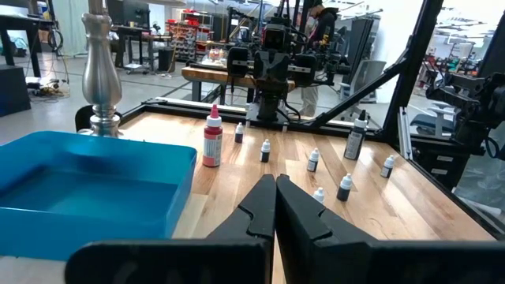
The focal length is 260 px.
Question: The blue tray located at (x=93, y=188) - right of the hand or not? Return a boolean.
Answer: False

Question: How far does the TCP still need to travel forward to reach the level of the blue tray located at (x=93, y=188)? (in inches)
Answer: ~10.1 inches.

